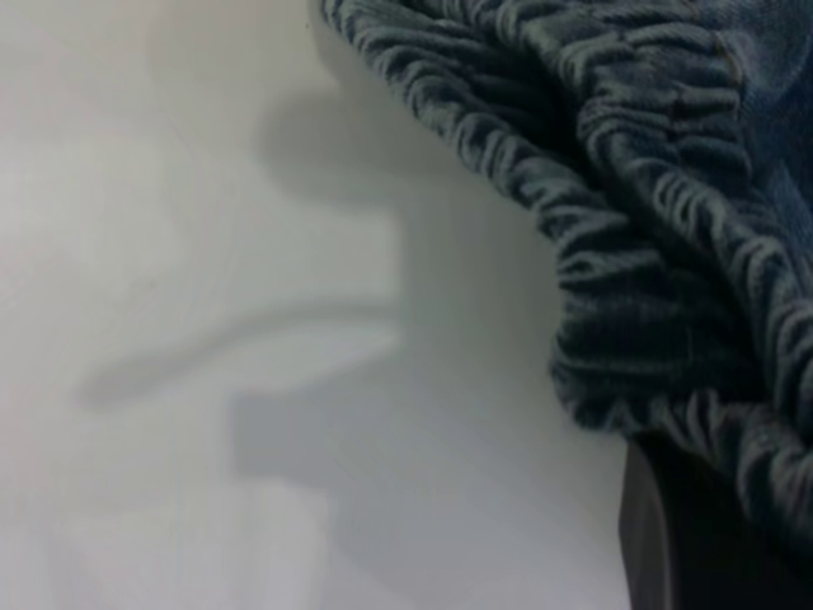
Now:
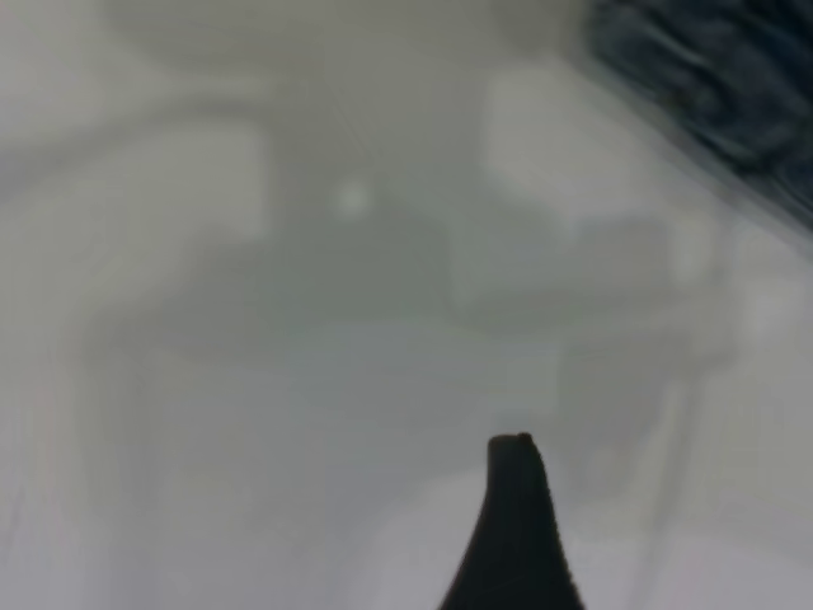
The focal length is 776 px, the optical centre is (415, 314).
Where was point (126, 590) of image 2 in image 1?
out of view
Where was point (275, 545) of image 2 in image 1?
out of view
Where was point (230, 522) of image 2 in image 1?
out of view
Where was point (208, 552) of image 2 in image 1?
out of view
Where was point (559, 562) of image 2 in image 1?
on the gripper
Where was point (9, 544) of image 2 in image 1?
out of view
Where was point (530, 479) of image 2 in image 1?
on the gripper
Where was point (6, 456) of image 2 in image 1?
out of view
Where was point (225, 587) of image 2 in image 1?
out of view
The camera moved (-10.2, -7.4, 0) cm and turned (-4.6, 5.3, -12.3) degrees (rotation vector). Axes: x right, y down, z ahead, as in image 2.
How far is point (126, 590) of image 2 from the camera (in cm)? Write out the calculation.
In image 1: out of view, so can't triangulate
Estimated depth ≈ 16.3 cm
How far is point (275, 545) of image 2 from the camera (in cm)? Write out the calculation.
In image 1: out of view, so can't triangulate
Estimated depth ≈ 16.6 cm
